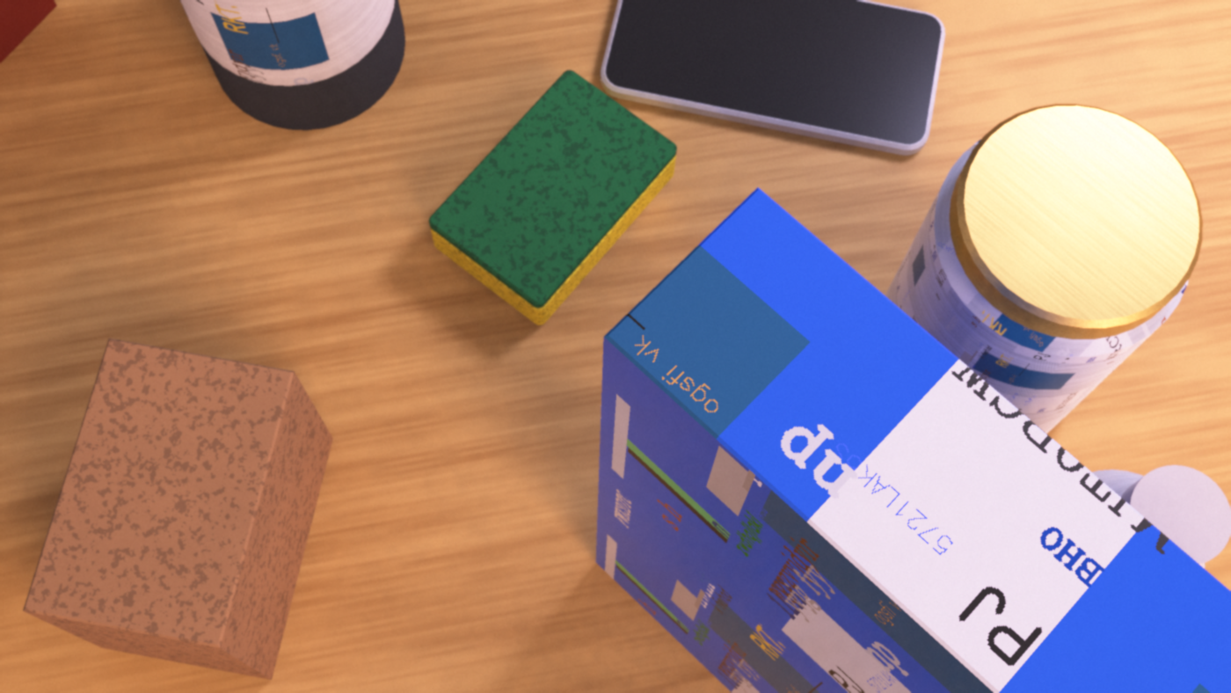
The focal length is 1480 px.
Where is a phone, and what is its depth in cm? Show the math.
Position in the image: (783, 65)
Edge pixels: (613, 23), (935, 87)
Size in the image = √((935 - 613)² + (87 - 23)²) = 328 px
True size ≈ 14.8 cm
Distance from the camera = focal length × true size / size in the image = 1480 × 14.8 / 328 = 66.8 cm
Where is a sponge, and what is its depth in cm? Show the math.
Position in the image: (553, 196)
Edge pixels: (478, 280), (627, 109)
Size in the image = √((627 - 478)² + (280 - 109)²) = 227 px
True size ≈ 9.8 cm
Distance from the camera = focal length × true size / size in the image = 1480 × 9.8 / 227 = 63.9 cm
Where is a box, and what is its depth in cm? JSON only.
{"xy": [184, 510], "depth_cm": 51.2}
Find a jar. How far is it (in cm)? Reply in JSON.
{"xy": [1052, 253], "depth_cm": 48.5}
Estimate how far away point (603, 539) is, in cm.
54.5
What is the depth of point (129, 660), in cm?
58.1
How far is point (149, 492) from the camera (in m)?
0.51
